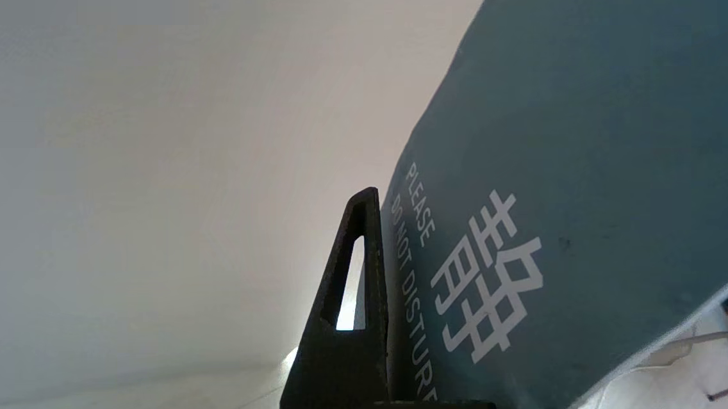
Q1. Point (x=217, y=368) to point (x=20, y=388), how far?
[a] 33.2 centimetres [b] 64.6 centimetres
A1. a

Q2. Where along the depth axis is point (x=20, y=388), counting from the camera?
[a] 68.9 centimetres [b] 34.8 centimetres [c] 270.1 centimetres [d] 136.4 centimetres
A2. a

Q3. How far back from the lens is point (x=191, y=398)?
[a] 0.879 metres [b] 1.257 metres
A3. a

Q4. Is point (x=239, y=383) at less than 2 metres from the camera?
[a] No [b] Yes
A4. b

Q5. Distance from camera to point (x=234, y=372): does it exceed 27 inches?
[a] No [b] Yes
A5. b

